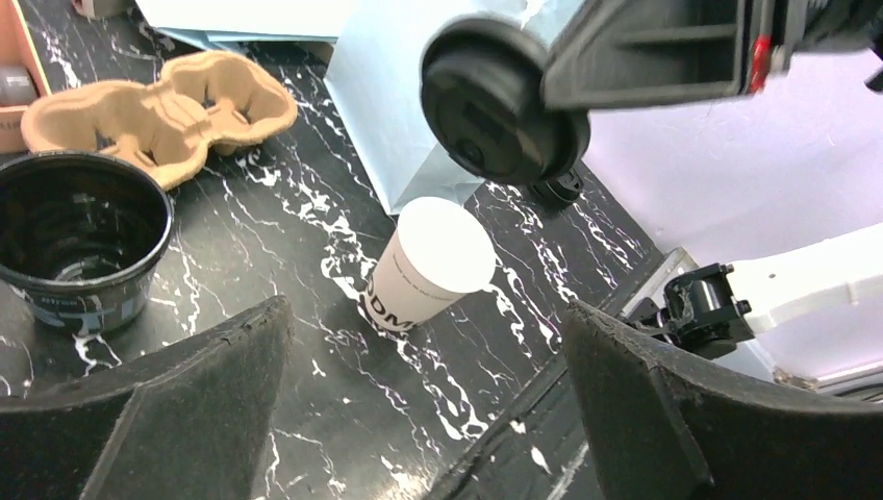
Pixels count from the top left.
> Would a small rightward shift of the gripper, as seen by the wrist camera, take it away from or toward the black cup at (83, 205)?
Away from
> Suppose a bug flipped the camera feed horizontally. Would the black cup at (83, 205) then show up to the left or right of the white paper cup at (436, 265)?
Right
